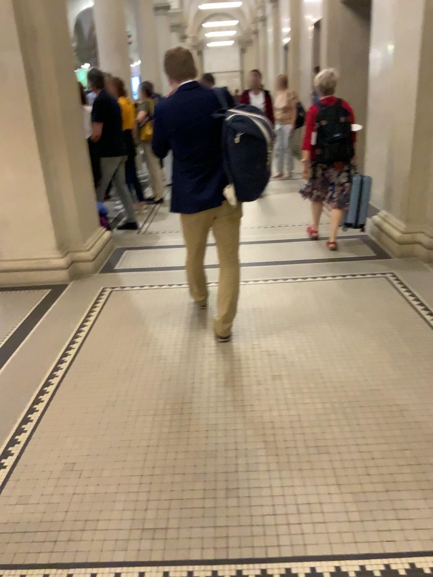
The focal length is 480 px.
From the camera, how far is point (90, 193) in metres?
4.71

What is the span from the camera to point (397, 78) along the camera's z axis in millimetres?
4133

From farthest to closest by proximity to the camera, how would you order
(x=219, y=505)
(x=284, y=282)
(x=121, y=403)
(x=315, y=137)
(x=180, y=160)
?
(x=315, y=137) > (x=284, y=282) > (x=180, y=160) > (x=121, y=403) > (x=219, y=505)

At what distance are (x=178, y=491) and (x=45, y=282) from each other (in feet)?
9.21

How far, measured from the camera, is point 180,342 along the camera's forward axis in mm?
3051

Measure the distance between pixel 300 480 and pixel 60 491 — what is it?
37.9 inches

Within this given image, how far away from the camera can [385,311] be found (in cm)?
331

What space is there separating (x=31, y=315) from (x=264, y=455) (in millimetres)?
2265

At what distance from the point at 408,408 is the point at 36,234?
130 inches

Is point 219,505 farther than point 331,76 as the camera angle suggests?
No

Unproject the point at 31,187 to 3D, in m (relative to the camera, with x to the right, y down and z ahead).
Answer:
(-1.57, -0.84, 4.06)

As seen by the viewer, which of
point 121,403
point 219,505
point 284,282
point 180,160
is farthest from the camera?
point 284,282

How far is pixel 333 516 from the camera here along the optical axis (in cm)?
175

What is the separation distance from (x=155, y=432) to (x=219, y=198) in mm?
1371

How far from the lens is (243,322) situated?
128 inches

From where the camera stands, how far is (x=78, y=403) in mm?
2492

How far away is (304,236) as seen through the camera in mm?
4984

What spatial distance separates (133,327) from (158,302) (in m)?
0.44

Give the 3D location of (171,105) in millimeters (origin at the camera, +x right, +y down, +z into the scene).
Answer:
(-261, -1026, 2725)

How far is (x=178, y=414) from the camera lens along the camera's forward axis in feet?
7.75

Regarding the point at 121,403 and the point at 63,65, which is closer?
the point at 121,403

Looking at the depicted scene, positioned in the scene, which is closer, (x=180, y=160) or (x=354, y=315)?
(x=180, y=160)

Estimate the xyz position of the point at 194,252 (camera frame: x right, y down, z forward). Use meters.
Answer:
(-0.15, -0.22, 3.11)
